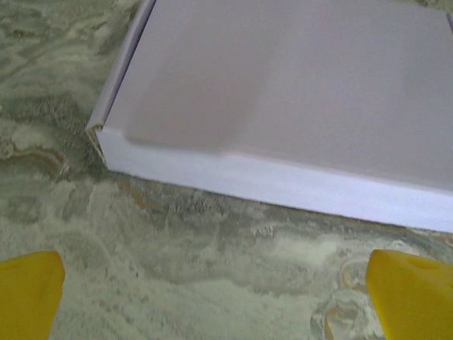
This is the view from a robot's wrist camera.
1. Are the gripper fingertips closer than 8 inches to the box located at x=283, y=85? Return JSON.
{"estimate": true}
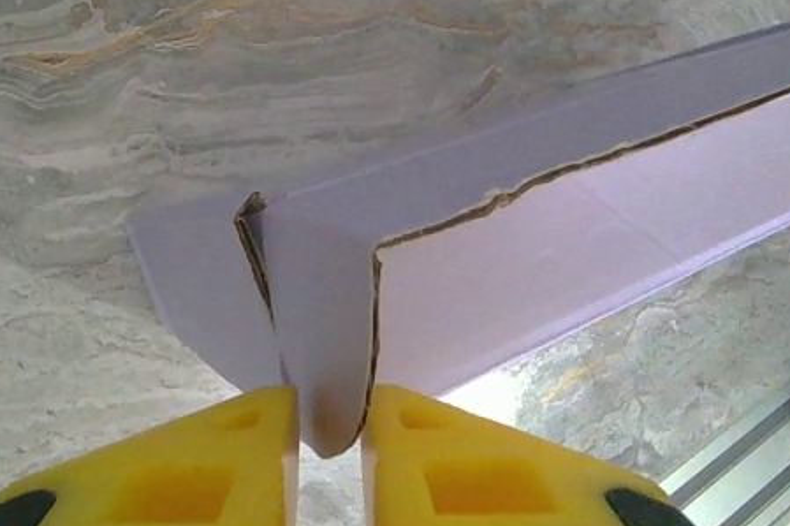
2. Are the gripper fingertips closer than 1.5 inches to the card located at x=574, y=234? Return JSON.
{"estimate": false}
